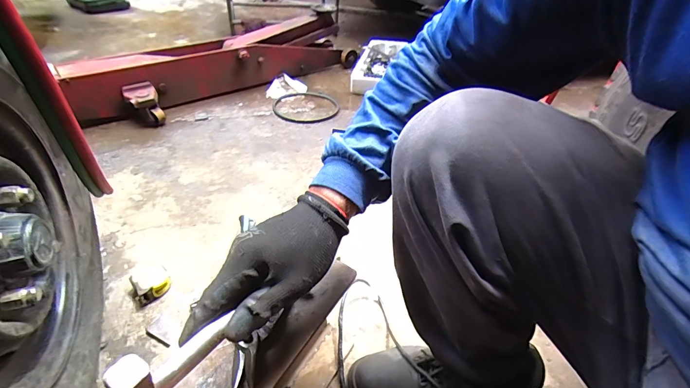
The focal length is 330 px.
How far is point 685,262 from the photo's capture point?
0.727 feet

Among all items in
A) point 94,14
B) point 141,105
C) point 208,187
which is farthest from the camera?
point 94,14

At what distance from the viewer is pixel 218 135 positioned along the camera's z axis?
3.948ft

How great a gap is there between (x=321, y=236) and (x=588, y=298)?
0.779ft

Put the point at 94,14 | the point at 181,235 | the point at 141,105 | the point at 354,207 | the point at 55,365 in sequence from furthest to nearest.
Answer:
the point at 94,14 → the point at 141,105 → the point at 181,235 → the point at 55,365 → the point at 354,207

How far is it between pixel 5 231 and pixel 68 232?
192 millimetres

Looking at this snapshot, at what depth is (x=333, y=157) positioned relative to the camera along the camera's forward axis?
36.0 centimetres

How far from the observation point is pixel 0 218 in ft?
1.171

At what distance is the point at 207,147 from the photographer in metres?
1.142

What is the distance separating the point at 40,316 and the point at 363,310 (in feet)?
1.679

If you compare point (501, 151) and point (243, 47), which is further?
point (243, 47)

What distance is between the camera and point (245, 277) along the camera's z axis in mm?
295

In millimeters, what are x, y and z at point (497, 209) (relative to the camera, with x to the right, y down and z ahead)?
(117, 12, 258)

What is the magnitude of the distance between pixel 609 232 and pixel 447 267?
0.128 m

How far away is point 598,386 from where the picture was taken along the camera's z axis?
338 millimetres

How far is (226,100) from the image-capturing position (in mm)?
1438

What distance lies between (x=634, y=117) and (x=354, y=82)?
114.6cm

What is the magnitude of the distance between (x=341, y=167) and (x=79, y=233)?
0.479 m

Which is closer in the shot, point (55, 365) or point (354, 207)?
point (354, 207)

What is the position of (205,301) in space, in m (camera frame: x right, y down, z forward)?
(-0.121, 0.093, 0.289)

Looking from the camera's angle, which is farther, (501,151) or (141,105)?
(141,105)

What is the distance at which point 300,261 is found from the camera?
31.0 cm

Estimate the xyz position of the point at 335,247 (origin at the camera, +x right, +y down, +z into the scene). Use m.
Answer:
(-0.010, 0.054, 0.335)
